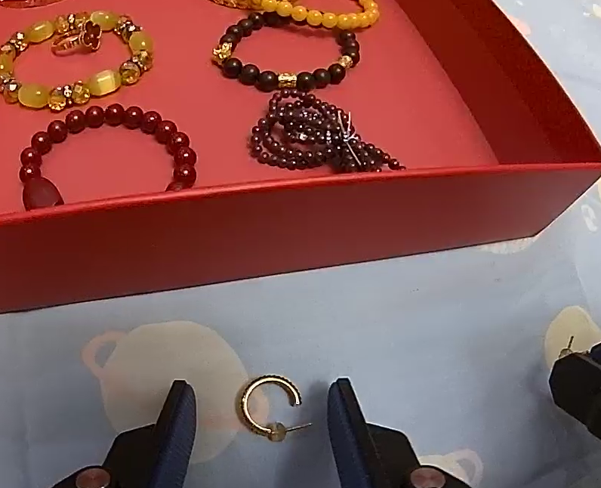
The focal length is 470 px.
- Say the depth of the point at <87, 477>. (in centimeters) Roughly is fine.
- 7 cm
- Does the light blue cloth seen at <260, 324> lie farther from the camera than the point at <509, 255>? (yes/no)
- No
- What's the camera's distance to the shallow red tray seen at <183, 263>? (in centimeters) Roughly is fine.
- 12 cm
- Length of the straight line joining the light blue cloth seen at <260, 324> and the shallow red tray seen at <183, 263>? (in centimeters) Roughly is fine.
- 3 cm
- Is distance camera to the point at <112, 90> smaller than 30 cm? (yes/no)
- Yes
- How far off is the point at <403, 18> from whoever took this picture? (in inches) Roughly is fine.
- 9 in
